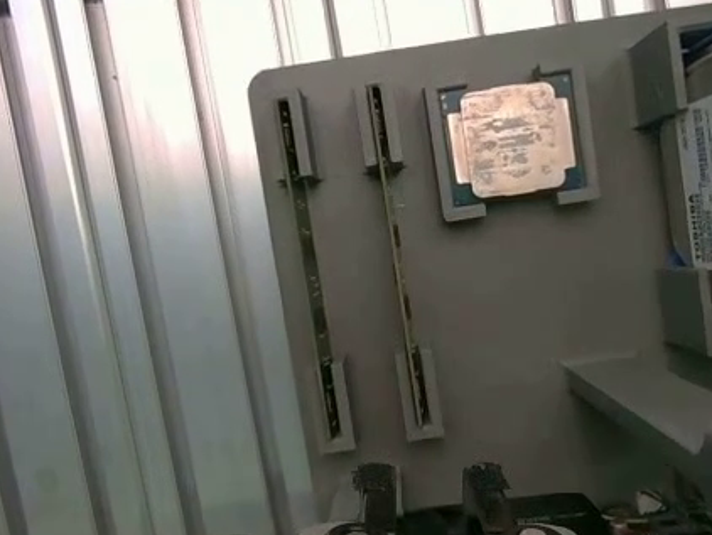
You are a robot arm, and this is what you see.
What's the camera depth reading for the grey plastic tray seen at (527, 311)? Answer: 28.0 cm
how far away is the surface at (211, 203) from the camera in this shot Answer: 29.3 cm
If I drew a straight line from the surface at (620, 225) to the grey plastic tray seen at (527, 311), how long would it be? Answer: 5.4 cm
